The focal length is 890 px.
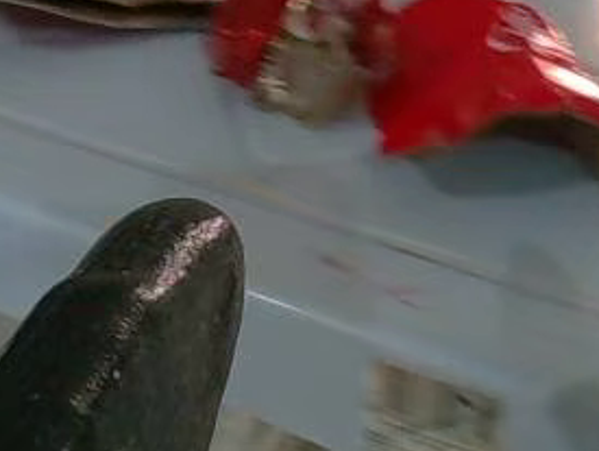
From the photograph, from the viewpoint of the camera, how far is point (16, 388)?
7.2cm

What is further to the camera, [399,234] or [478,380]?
[399,234]

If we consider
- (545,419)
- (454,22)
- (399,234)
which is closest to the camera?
(545,419)

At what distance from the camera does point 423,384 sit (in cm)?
19.3

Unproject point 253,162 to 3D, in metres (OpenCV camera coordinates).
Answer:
(-0.012, -0.018, 0.259)

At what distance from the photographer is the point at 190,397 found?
0.286 ft

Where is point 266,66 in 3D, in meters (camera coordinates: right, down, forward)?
(-0.009, -0.048, 0.269)

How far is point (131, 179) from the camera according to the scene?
0.250 meters

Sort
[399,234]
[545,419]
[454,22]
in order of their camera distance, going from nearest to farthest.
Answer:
[545,419] → [399,234] → [454,22]

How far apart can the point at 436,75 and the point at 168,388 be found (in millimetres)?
207

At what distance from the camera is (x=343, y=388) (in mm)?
203

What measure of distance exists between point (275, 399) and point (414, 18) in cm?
14.8

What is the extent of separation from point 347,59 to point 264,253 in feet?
0.219

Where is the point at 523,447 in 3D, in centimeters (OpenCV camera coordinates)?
(4.8, 4.7, 18.5)

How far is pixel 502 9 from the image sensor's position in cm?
28.5

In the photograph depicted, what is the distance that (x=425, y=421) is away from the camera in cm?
19.5

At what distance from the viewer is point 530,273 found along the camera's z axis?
218 mm

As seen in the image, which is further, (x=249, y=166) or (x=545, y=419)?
(x=249, y=166)

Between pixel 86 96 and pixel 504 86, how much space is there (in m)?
0.131

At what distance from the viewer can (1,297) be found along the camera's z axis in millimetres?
247

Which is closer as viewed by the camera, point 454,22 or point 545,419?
point 545,419
